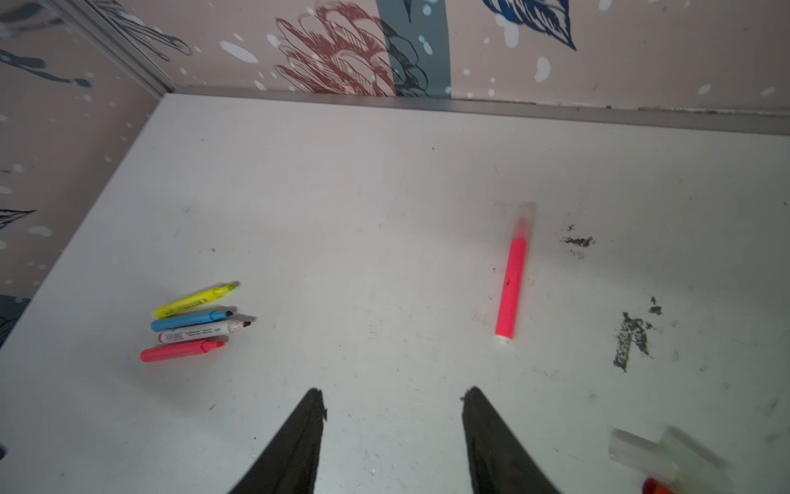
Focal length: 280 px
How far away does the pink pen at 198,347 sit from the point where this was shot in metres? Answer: 0.334
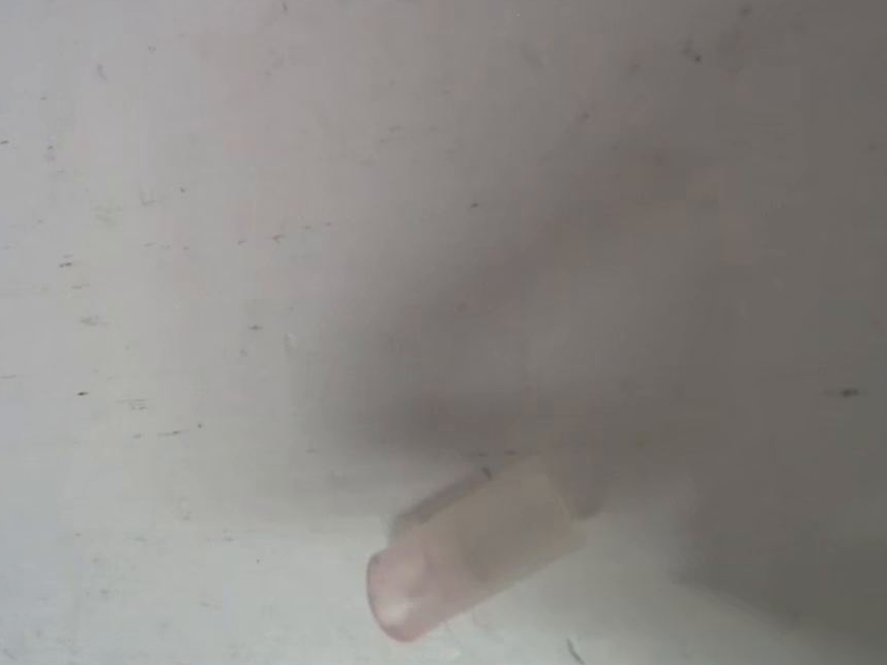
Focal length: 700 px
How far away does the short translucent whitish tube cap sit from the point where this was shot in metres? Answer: 0.124
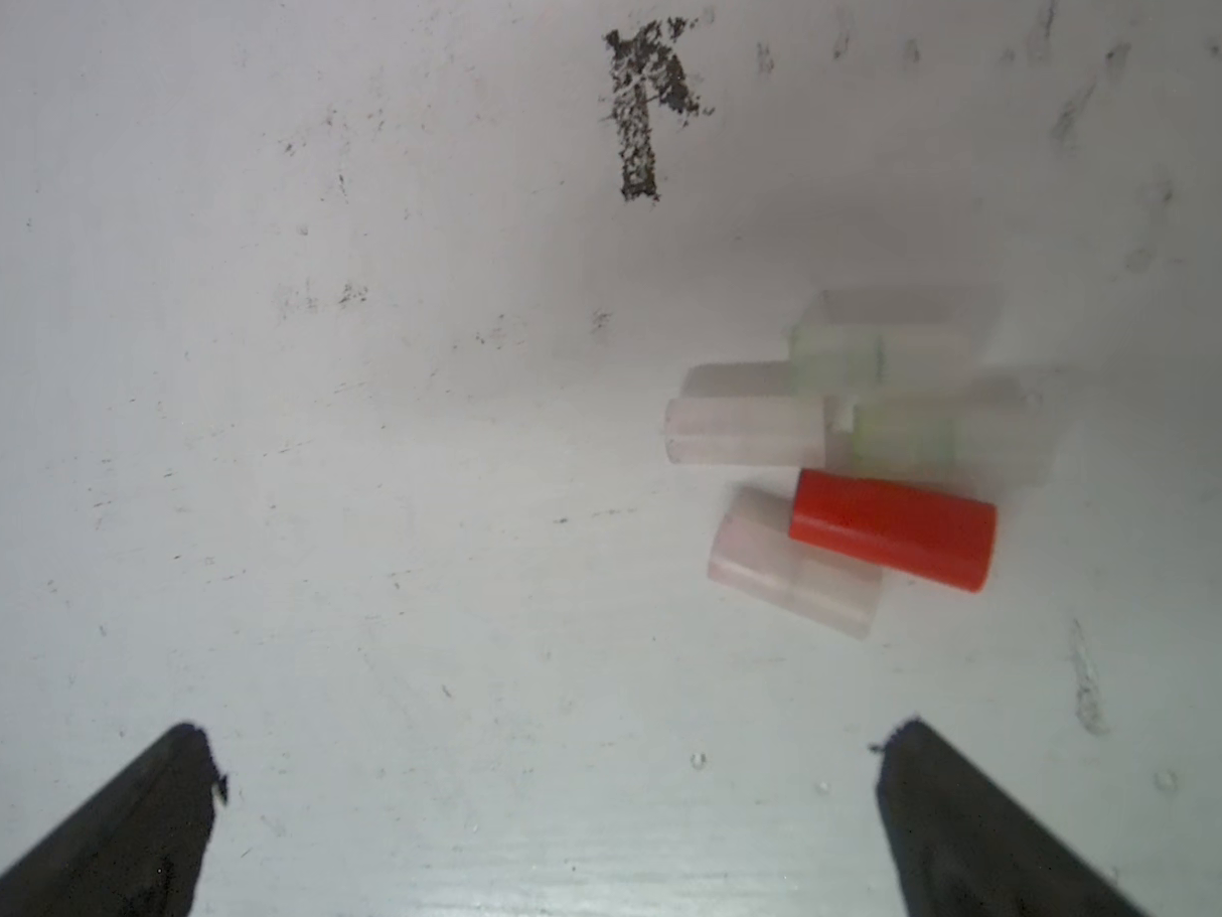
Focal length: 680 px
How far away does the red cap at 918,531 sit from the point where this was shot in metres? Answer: 0.140
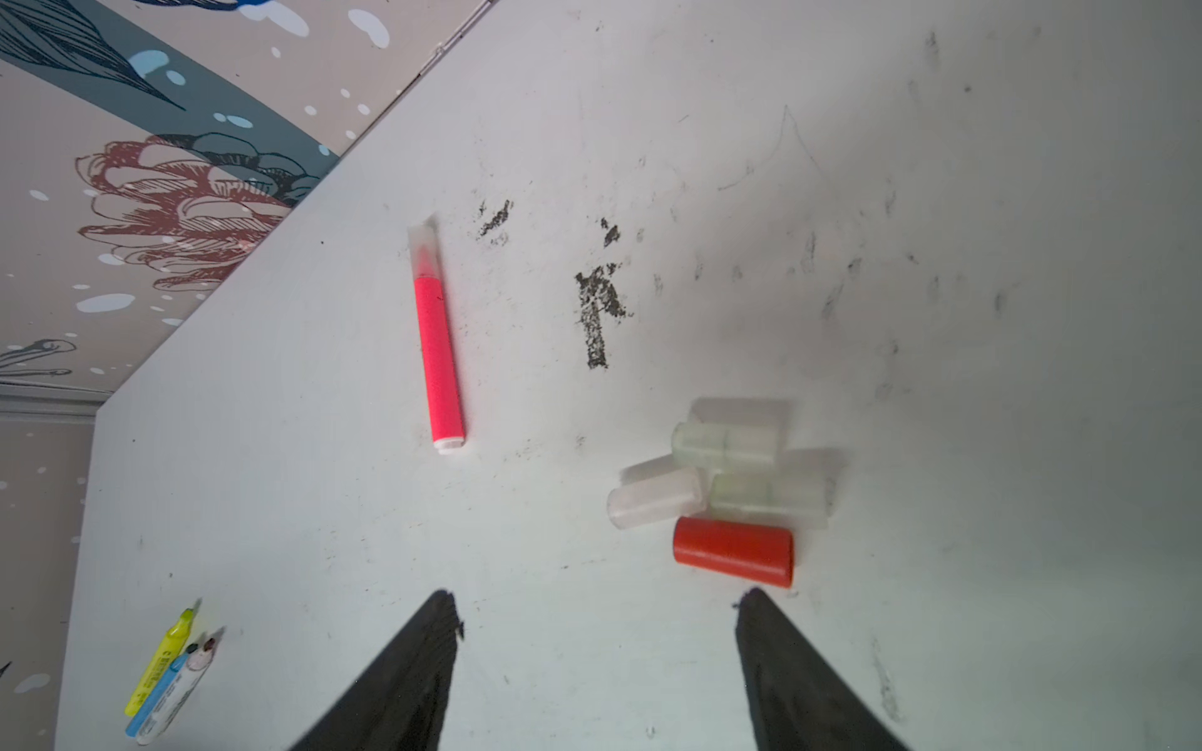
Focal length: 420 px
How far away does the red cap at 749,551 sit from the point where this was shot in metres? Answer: 0.139
